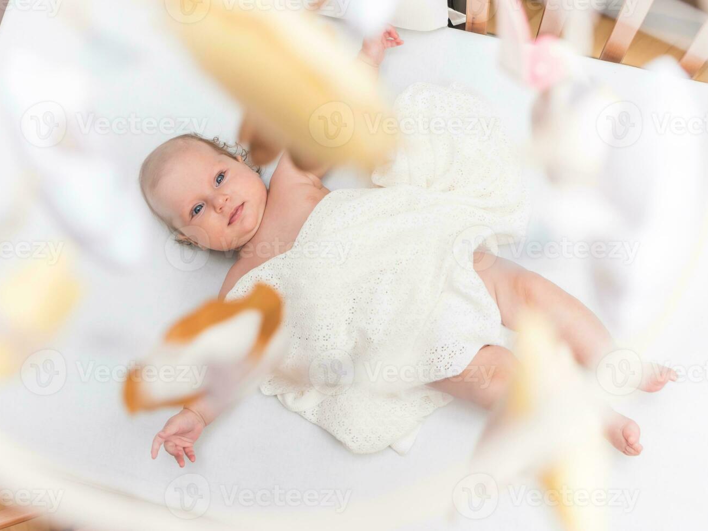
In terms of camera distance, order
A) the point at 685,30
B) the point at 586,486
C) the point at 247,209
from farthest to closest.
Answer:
the point at 685,30, the point at 247,209, the point at 586,486

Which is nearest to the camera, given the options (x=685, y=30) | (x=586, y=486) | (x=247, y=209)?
(x=586, y=486)

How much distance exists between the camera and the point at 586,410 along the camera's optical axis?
81 cm

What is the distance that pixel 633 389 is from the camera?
825 millimetres

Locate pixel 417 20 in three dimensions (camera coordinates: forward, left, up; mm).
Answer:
(1047, -111, 429)

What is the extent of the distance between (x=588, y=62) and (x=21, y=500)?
110 cm

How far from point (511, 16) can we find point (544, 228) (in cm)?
39

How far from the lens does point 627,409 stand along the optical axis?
82 cm

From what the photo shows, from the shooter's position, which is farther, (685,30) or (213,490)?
(685,30)

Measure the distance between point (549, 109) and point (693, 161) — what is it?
0.80 feet

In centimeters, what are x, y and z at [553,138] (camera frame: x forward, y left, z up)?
(99, -33, 21)

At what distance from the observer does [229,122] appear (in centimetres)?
104

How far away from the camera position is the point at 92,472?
0.87 meters

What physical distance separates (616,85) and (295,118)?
55cm

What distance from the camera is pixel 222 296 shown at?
3.04 feet

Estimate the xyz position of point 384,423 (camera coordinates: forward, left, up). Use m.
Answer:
(0.82, -0.04, -0.22)

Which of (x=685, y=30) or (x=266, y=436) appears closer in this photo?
(x=266, y=436)

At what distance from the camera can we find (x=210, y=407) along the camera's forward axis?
2.83ft

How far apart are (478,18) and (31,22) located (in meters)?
0.79

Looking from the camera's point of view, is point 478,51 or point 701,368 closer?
point 701,368

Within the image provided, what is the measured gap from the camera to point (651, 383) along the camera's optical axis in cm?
80

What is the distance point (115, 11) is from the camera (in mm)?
1084

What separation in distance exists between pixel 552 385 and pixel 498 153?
363 mm
